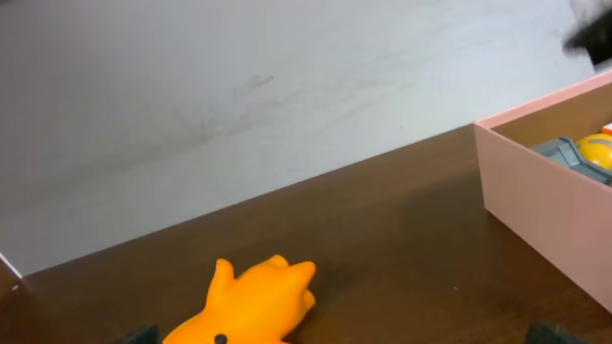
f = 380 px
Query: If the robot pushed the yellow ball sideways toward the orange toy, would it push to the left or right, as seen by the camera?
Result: Left
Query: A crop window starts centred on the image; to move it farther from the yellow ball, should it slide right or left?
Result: Left
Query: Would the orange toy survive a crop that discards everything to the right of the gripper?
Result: Yes
